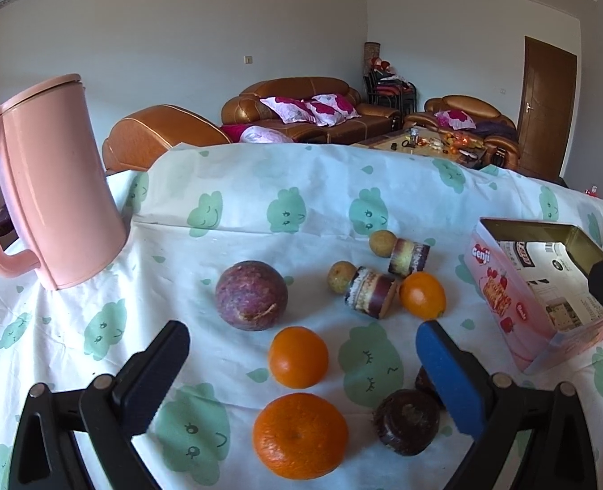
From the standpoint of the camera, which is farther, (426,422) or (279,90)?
(279,90)

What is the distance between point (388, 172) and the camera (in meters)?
0.307

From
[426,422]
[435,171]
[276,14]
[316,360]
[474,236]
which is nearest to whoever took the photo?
[426,422]

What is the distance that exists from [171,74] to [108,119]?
66.4 centimetres

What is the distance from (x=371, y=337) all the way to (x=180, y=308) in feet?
0.489

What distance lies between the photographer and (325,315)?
201 mm

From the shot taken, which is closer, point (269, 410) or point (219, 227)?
point (269, 410)

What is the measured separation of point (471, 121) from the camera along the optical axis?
8.941ft

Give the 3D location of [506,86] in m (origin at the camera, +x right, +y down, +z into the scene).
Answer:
(2.964, -2.297, 2.610)

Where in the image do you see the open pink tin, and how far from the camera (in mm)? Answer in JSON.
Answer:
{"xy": [495, 292], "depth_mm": 188}

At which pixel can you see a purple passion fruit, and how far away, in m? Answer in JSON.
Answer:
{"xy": [251, 296], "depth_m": 0.167}

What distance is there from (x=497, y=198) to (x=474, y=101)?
12.782ft

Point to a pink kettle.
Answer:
(40,189)

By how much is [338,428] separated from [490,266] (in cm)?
18.8

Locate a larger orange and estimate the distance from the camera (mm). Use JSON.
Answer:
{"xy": [300, 436], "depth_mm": 101}

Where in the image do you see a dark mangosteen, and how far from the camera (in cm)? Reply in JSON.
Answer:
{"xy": [406, 422], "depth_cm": 11.1}

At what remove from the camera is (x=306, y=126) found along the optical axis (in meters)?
2.099

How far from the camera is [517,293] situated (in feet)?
0.519

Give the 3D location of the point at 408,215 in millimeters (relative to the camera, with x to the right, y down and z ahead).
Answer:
(122, -34, 297)

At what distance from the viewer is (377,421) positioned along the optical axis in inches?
4.64

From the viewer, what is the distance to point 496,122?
2.633 meters

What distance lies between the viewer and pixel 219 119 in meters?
2.381
